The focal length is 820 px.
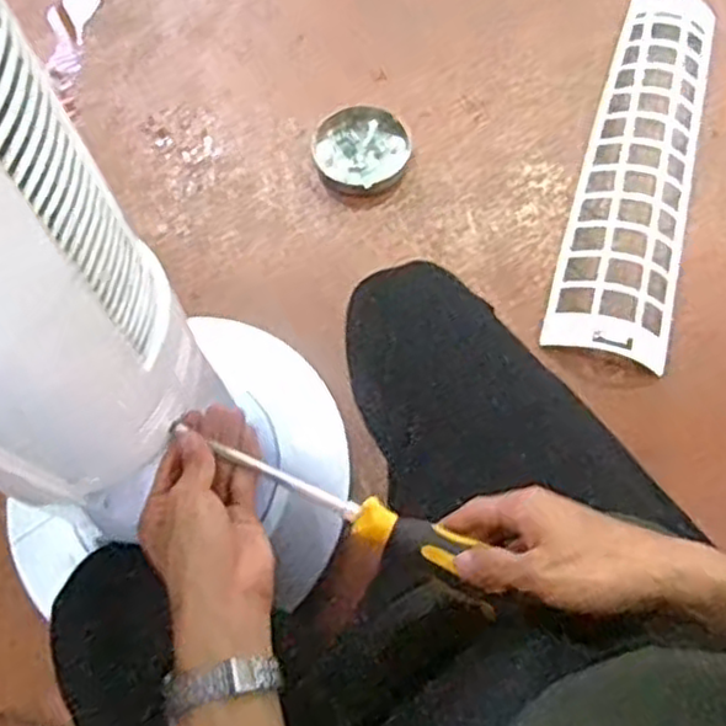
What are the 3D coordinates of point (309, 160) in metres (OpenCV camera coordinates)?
(-0.068, -0.257, 1.002)

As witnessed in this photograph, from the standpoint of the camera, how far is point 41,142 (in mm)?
315

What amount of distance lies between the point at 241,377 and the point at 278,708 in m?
0.428

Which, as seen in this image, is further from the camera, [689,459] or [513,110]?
[513,110]

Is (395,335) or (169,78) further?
(169,78)

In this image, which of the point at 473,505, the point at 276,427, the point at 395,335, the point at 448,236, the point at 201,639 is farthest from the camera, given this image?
the point at 448,236

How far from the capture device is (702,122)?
99.9 cm

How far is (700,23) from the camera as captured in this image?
40.43 inches

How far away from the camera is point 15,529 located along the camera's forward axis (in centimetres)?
83.4

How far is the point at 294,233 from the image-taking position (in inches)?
37.93

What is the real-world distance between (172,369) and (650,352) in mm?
558

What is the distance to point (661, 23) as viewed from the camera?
102.9 cm

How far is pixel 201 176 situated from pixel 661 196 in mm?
558

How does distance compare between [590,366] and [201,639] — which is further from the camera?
[590,366]

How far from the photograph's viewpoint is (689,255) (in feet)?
3.054

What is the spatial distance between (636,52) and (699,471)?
53.6 cm

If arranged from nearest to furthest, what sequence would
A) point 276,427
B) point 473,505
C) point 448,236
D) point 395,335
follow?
point 473,505
point 395,335
point 276,427
point 448,236

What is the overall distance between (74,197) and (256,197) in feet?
2.104

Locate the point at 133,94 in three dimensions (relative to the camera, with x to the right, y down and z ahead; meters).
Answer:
(-0.300, -0.353, 1.028)

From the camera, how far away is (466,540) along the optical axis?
514 millimetres

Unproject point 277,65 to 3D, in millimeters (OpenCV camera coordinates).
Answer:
(-118, -410, 1079)

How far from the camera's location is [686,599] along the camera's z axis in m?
0.434

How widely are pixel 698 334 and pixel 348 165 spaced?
0.445 meters
